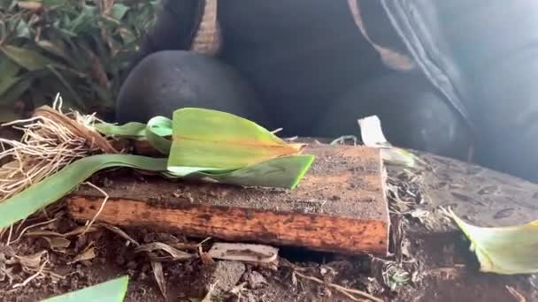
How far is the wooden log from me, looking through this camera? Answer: 54.8 centimetres.
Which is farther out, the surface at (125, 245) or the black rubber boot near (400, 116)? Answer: The black rubber boot near (400, 116).
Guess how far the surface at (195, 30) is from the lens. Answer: 74.0 centimetres.
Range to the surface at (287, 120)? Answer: 81.7 centimetres.
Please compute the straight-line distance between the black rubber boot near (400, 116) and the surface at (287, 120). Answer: 12.4 centimetres.
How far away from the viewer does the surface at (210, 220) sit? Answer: 55.5 centimetres.
